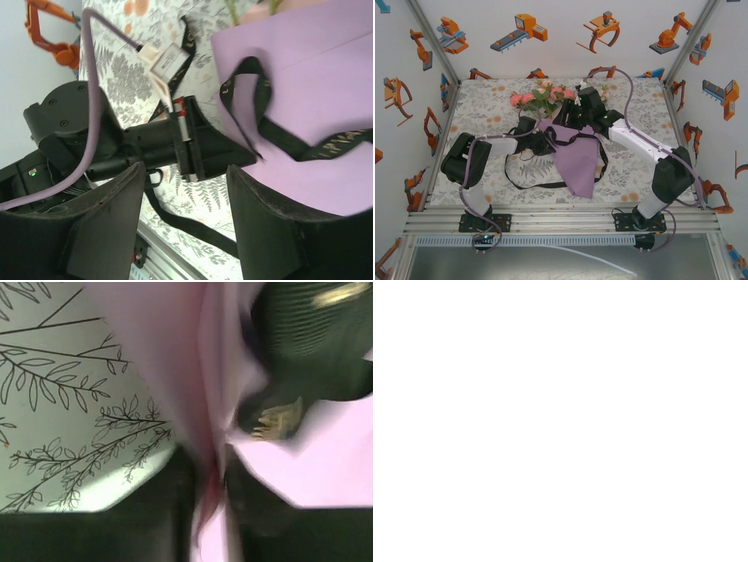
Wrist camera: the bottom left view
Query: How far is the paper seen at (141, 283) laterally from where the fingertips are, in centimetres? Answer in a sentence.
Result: For the fingers to line up with the paper seen at (141, 283), the hand should shift 1.9 centimetres left.
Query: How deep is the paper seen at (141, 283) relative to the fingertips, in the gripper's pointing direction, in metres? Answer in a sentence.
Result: Depth-wise, along the approach, the paper seen at (141, 283) lies in front of the fingers by 0.009 metres.
